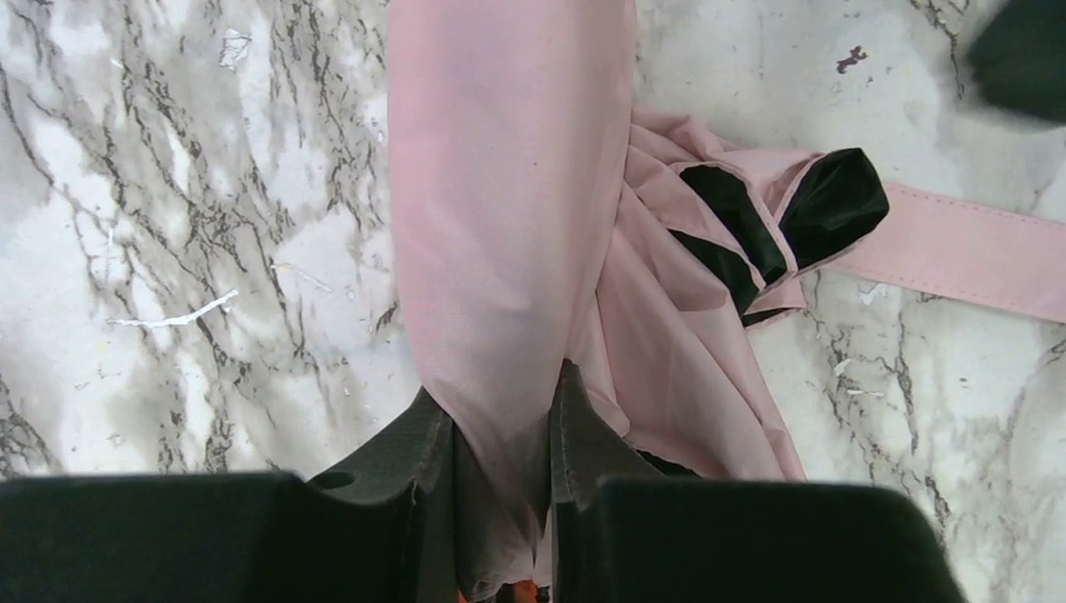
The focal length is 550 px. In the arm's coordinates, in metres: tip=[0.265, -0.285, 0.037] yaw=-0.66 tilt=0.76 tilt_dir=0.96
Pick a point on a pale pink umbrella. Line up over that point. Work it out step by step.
Pale pink umbrella: pixel (503, 189)
Where the gripper would land: (511, 376)
Gap right in the picture ≈ 0.001 m
Gap up in the picture ≈ 0.045 m
Picture right, in the arm's axes = (cos(yaw), sin(yaw)) = (cos(-0.66), sin(-0.66)) = (0.790, -0.613)
Picture up, in the arm's axes = (-sin(yaw), cos(yaw)) = (0.613, 0.790)
Move = gap right · picture right + gap up · picture up = 0.001 · (0.790, -0.613) + 0.045 · (0.613, 0.790) = (0.028, 0.035) m
Target = tip + move = (0.265, -0.285) + (0.028, 0.035) = (0.293, -0.250) m
Length of the move = √(0.028² + 0.035²) = 0.045 m
Lined up before the move (within 0.02 m)? 0.045 ≥ 0.02, so no
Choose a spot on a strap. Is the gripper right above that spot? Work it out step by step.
Strap: pixel (968, 253)
Where the gripper would land: (511, 376)
Gap right in the picture ≈ 0.142 m
Gap up in the picture ≈ 0.034 m
Picture right, in the arm's axes = (cos(yaw), sin(yaw)) = (cos(-0.66), sin(-0.66)) = (0.790, -0.613)
Picture up, in the arm's axes = (-sin(yaw), cos(yaw)) = (0.613, 0.790)
Move = gap right · picture right + gap up · picture up = 0.142 · (0.790, -0.613) + 0.034 · (0.613, 0.790) = (0.133, -0.060) m
Target = tip + move = (0.265, -0.285) + (0.133, -0.060) = (0.398, -0.345) m
Length of the move = √(0.133² + (-0.060)²) = 0.146 m
Lined up (within 0.02 m)? 0.146 ≥ 0.02, so no
